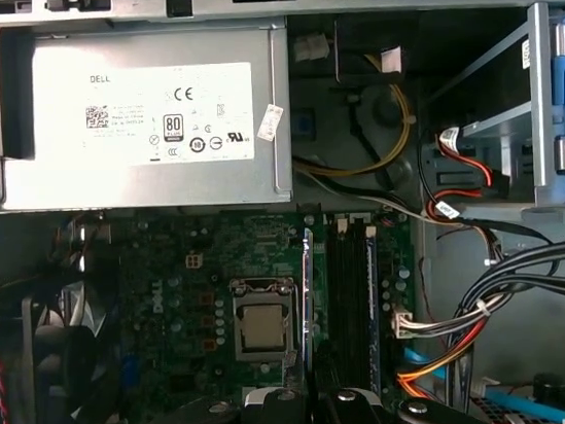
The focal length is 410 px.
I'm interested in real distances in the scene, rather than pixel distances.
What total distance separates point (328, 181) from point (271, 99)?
5.52 inches

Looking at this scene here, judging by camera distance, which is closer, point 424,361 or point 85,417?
point 85,417

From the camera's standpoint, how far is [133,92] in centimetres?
17.9

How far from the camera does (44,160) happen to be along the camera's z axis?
0.590ft

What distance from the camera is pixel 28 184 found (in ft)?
0.591

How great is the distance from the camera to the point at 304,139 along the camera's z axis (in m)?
0.328

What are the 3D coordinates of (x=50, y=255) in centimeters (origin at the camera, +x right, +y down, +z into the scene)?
(-13.6, 2.6, 23.9)

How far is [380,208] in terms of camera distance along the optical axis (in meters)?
0.319

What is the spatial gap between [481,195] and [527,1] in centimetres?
11.5

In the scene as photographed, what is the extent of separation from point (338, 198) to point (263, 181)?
0.155 meters

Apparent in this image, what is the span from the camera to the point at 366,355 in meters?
0.310

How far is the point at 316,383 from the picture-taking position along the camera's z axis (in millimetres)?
123

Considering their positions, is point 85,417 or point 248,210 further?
point 248,210

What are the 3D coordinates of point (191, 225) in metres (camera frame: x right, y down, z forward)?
(-0.071, 0.011, 0.322)

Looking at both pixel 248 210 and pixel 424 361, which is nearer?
pixel 424 361

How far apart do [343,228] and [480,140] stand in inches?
4.36

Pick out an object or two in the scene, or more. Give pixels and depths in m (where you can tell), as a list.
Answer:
- power supply box (139, 119): 0.179 m
- CPU socket (262, 328): 0.316 m
- ram (309, 295)

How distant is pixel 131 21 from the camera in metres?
0.171
